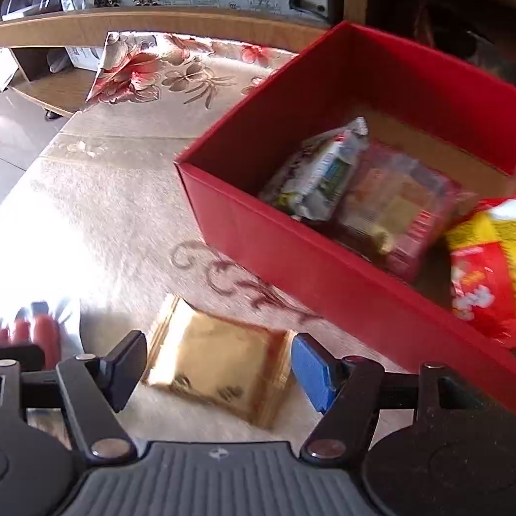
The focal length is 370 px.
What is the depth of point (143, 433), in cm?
17.2
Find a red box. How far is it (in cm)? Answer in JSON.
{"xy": [355, 69], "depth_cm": 24.1}
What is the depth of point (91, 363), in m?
0.094
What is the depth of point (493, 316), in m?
0.133
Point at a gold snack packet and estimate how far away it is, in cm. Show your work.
Pixel: (232, 364)
Edge pixels: (206, 401), (231, 319)
Span in pixels = sqrt((231 - 206)^2 + (401 - 319)^2) = 86 px
Physical span ≈ 4.4 cm
Depth = focal length * physical span / span in pixels = 370 * 4.4 / 86 = 18.9 cm
